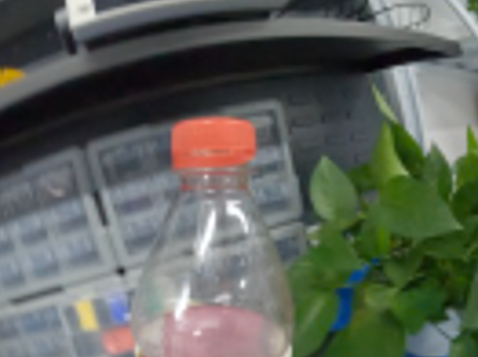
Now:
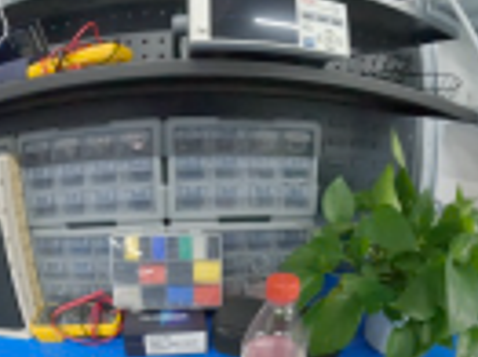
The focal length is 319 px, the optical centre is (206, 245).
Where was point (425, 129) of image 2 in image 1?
[397, 82]
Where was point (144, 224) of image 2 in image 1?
[95, 280]
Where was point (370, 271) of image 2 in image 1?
[398, 272]
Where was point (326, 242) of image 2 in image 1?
[330, 248]
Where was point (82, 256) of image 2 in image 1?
[39, 334]
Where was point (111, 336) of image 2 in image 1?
out of view
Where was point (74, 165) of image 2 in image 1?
out of view
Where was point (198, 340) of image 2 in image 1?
out of view
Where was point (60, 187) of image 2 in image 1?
out of view
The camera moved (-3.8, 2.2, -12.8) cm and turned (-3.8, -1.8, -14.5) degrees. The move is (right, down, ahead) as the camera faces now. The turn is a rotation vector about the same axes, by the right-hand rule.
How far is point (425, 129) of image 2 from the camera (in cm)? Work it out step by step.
Match in image 1: (397, 82)
Lens distortion: too large to triangulate
Depth ≈ 68.7 cm
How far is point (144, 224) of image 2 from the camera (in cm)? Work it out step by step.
Match in image 1: (95, 280)
Lens distortion: too large to triangulate
Depth ≈ 57.9 cm
